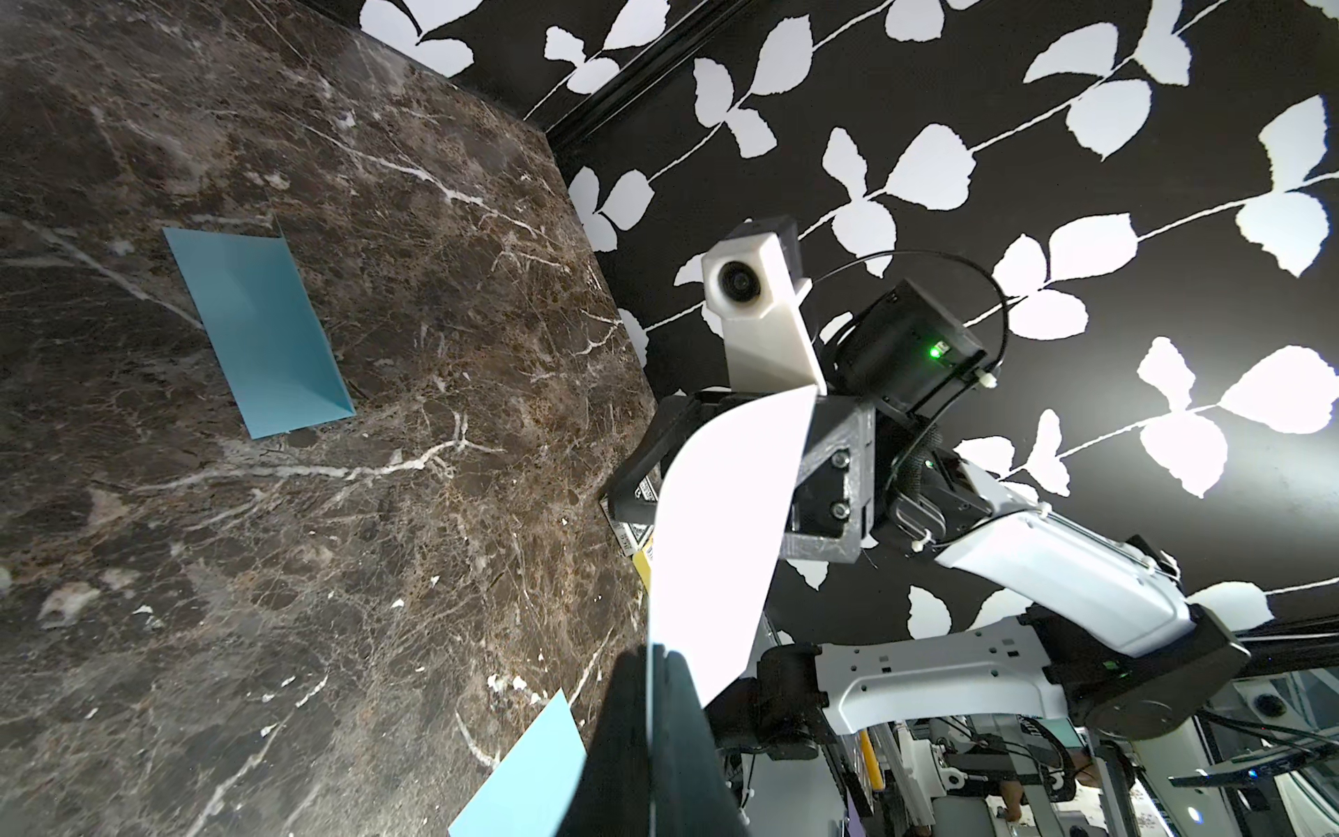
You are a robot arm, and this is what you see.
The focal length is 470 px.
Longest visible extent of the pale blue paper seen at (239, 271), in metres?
About 0.118 m.
